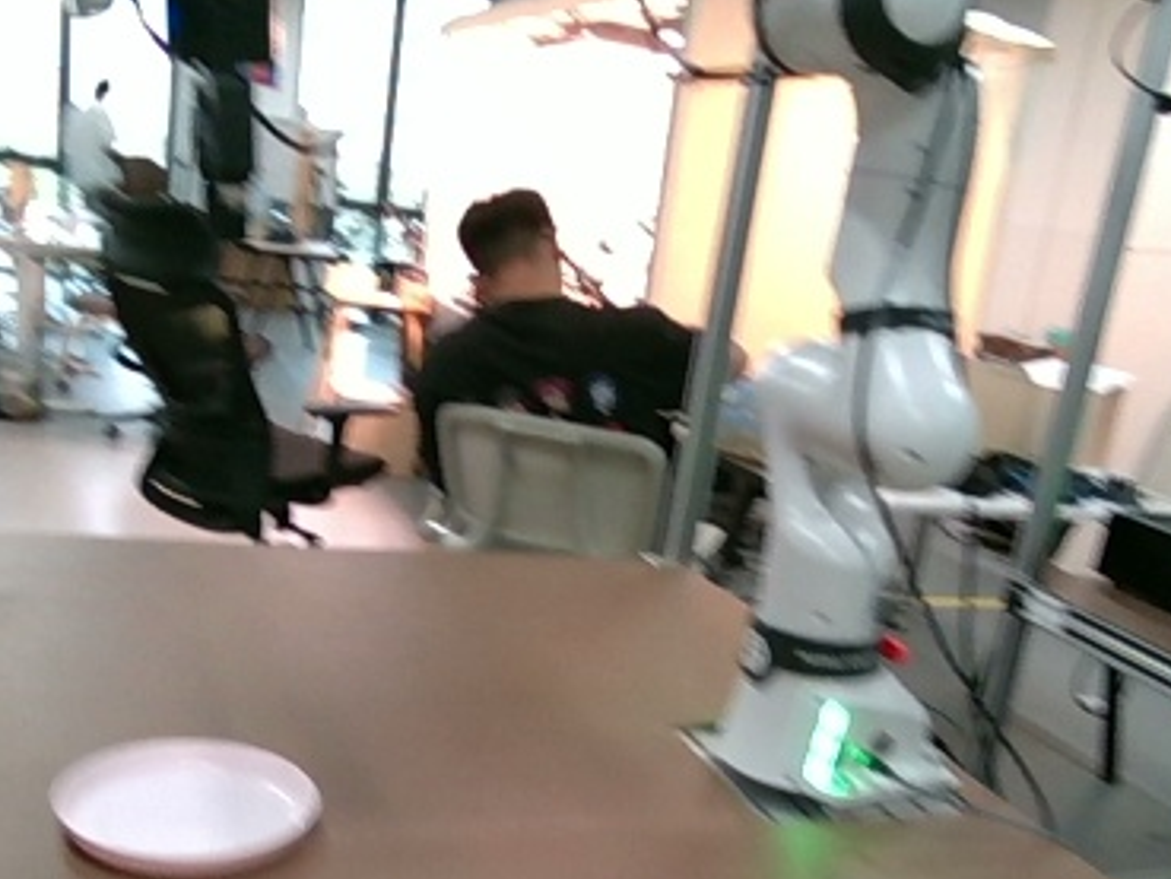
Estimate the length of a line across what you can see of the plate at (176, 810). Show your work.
Physical size ~ 18.5 cm
Edges: (55, 807), (318, 807)
Size in the image = 318 - 55 = 263 px
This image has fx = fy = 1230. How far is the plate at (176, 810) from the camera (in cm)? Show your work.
Distance = focal length * physical size / size in the image = 1230 * 18.5 / 263 = 86.5 cm
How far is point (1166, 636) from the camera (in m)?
1.928
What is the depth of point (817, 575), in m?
1.085
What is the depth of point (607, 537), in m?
2.317
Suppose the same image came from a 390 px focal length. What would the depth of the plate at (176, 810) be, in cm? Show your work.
Distance = focal length * physical size / size in the image = 390 * 18.5 / 263 = 27.4 cm
